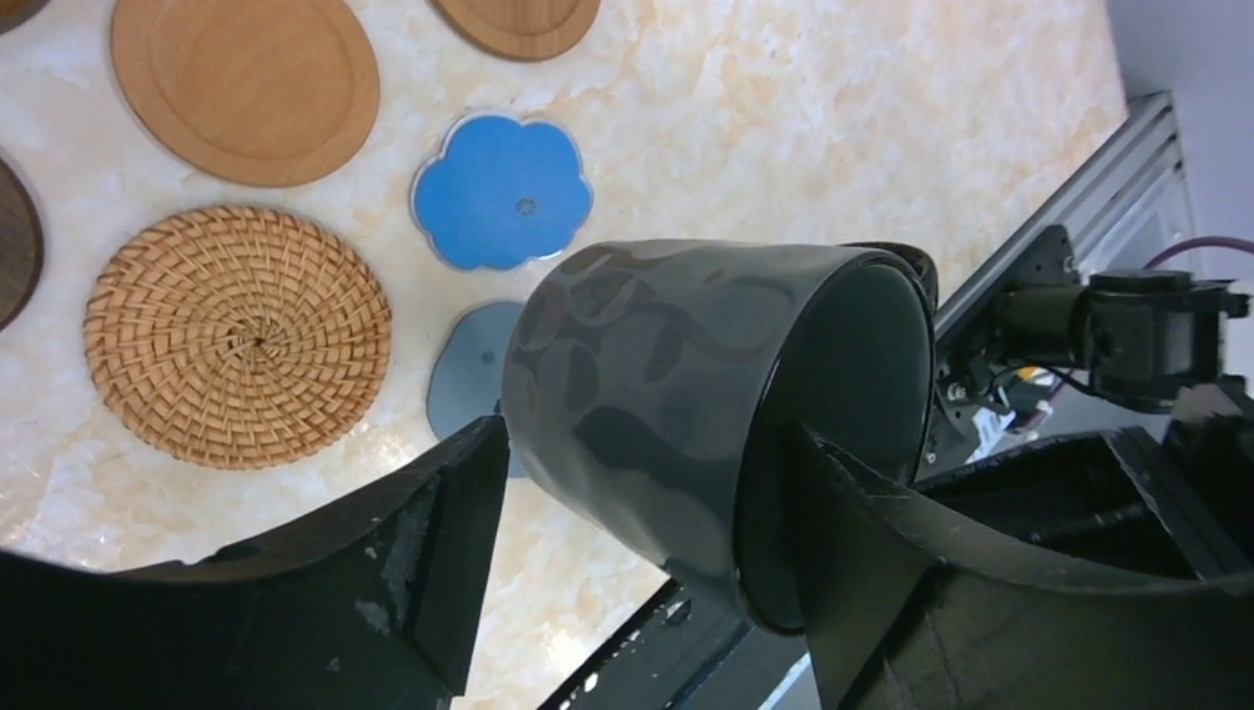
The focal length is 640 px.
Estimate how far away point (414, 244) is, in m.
0.29
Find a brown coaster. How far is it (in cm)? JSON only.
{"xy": [237, 329], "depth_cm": 25.6}
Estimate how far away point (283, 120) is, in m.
0.26
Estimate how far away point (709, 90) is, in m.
0.36
